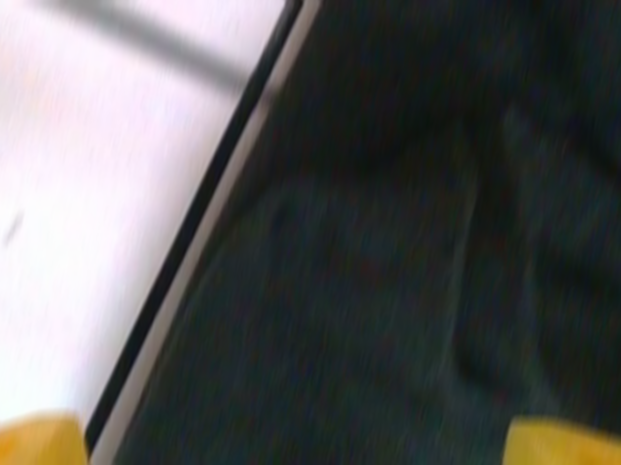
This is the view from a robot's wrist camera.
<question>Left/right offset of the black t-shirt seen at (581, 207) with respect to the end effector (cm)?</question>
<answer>right: 7.2 centimetres</answer>
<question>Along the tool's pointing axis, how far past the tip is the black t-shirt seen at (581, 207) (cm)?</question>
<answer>9.0 centimetres</answer>
